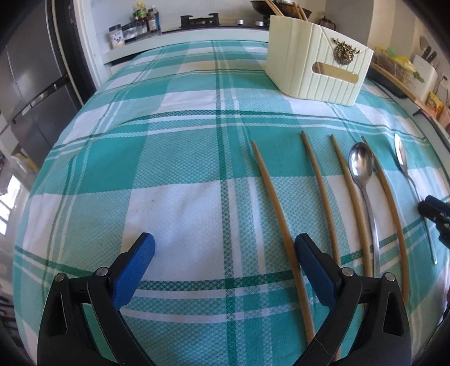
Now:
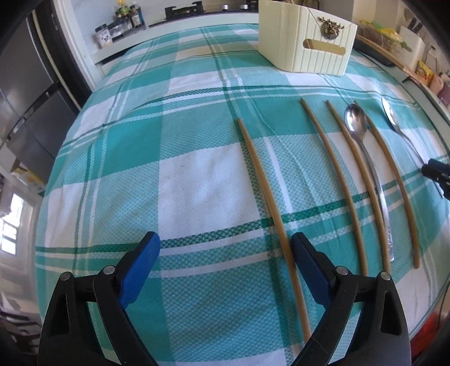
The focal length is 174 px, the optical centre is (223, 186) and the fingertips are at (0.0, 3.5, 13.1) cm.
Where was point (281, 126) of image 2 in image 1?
[272, 165]
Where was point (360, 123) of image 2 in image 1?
[365, 166]
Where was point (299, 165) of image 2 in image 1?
[284, 217]
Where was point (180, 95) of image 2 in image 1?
[168, 114]
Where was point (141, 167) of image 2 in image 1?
[114, 193]
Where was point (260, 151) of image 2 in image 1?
[241, 195]
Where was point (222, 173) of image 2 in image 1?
[192, 217]
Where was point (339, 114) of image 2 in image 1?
[343, 153]
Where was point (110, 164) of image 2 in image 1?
[87, 182]
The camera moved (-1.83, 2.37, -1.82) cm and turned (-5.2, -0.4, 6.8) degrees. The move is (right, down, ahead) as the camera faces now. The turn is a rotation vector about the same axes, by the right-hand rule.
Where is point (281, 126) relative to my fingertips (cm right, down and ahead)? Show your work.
Same point in image 1: (272, 165)
Lens distortion: too large to triangulate
Depth by eye ≈ 16.3 cm
Right of the camera ≈ 5.9 cm
Down from the camera ≈ -6.0 cm
Offset = (right, down, depth) - fingertips = (5.9, -6.0, 16.3) - (0.0, 3.5, 13.1) = (5.9, -9.5, 3.2) cm
Would closing now pinch that exact spot? no
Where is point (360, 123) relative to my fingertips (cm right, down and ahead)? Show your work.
Same point in image 1: (365, 166)
Lens distortion: too large to triangulate
Depth by eye ≈ 14.6 cm
Right of the camera ≈ 15.9 cm
Down from the camera ≈ -7.3 cm
Offset = (right, down, depth) - fingertips = (15.9, -7.3, 14.6) - (0.0, 3.5, 13.1) = (15.9, -10.8, 1.5) cm
Would closing now pinch that exact spot? no
